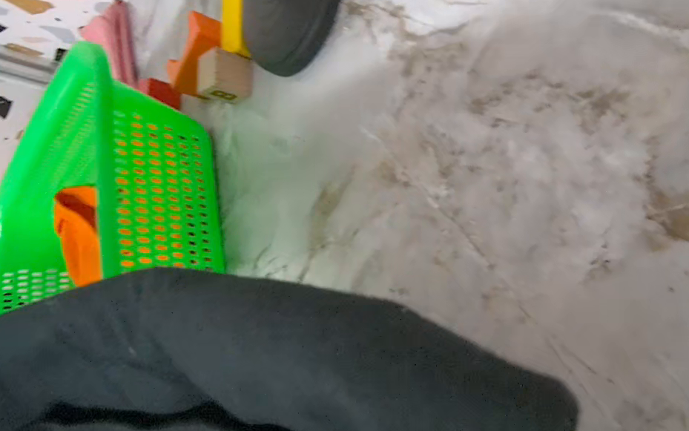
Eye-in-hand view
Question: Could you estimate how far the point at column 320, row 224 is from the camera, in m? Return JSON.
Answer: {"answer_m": 0.357}

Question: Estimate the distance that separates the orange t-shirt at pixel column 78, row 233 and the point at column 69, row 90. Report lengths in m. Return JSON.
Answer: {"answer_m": 0.166}

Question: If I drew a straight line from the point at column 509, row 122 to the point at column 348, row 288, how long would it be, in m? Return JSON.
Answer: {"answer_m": 0.144}

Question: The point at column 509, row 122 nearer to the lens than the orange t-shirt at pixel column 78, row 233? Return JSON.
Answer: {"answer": true}

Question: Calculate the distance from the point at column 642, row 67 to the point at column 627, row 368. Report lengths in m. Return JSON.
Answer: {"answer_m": 0.117}

